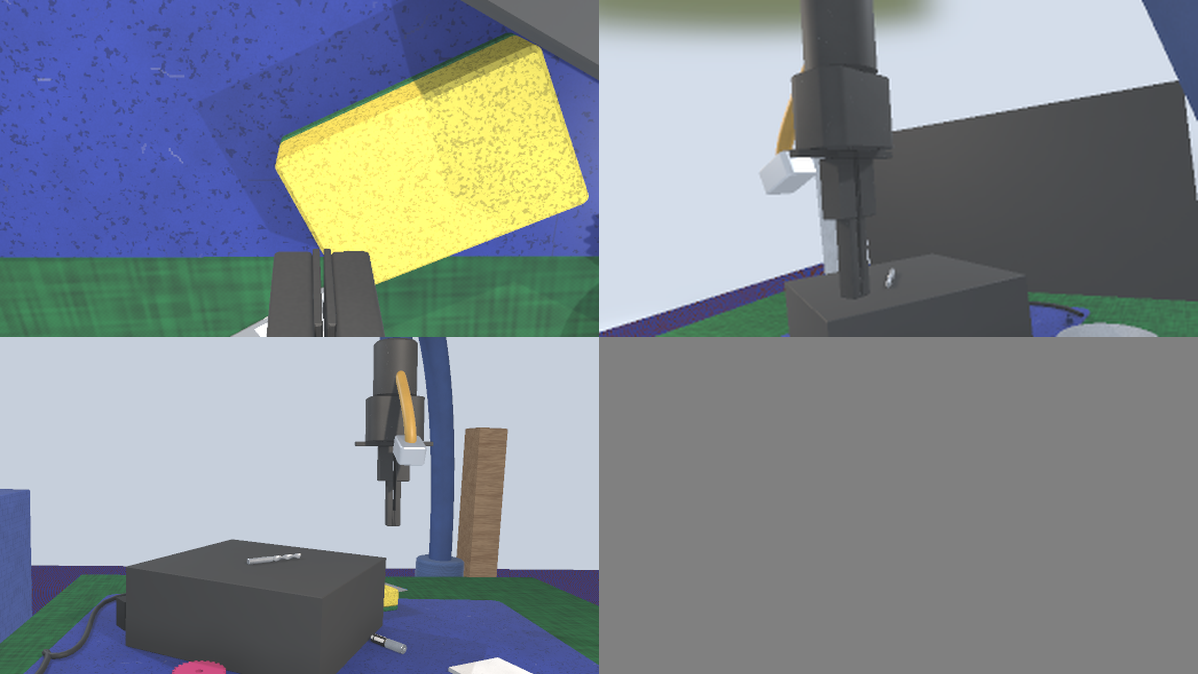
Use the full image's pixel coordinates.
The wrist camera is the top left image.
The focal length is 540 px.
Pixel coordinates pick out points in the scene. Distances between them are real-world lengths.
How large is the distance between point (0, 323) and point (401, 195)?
0.209 m

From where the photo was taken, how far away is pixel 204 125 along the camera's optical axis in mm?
222

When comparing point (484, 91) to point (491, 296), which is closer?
point (484, 91)

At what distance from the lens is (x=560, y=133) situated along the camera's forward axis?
0.187 metres

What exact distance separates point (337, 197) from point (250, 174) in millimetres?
47

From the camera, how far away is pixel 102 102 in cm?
22.1

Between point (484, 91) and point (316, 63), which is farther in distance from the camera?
point (316, 63)

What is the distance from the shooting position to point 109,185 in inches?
9.25

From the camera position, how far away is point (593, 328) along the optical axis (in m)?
0.256

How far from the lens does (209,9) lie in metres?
0.204

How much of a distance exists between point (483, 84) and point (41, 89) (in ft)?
0.555

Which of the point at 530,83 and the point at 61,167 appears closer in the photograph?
the point at 530,83

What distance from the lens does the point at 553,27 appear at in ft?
0.382

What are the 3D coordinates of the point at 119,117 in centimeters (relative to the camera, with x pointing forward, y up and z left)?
(22.3, 2.1, 7.3)

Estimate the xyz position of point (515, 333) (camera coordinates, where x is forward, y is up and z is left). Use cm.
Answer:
(26.0, -8.0, -10.5)

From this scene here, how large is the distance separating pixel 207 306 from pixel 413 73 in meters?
0.145

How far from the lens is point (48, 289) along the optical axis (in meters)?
0.261
